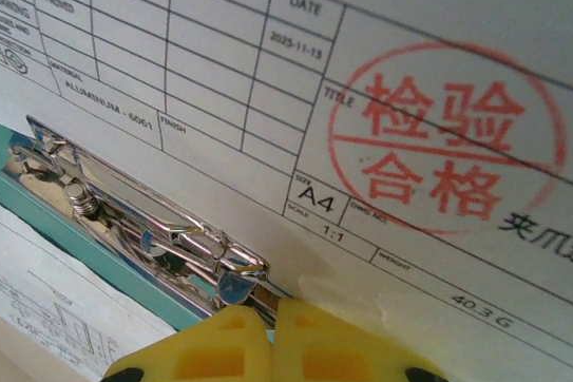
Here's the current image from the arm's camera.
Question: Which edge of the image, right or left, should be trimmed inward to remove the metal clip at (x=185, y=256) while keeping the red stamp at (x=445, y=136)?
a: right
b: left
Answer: b

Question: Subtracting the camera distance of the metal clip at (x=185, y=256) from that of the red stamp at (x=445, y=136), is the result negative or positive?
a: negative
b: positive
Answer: a

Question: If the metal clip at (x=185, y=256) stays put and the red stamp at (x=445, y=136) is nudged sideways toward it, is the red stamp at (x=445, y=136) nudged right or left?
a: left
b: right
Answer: a

